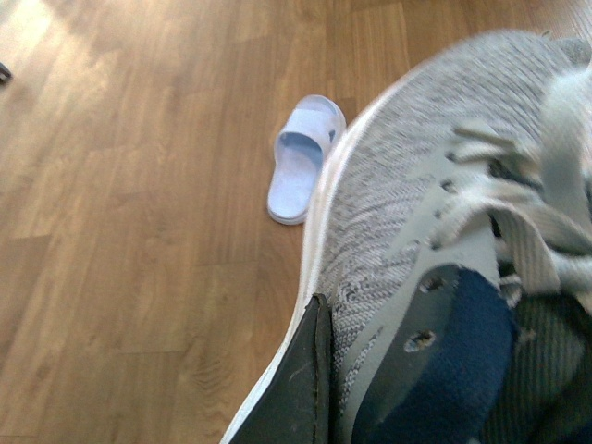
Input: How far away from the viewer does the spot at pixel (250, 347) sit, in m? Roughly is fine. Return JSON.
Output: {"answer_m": 0.53}
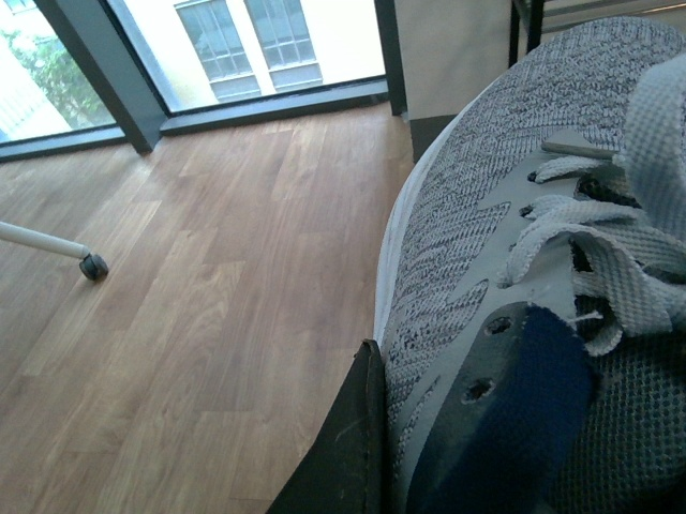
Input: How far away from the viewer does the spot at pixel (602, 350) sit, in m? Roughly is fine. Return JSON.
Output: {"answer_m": 0.07}
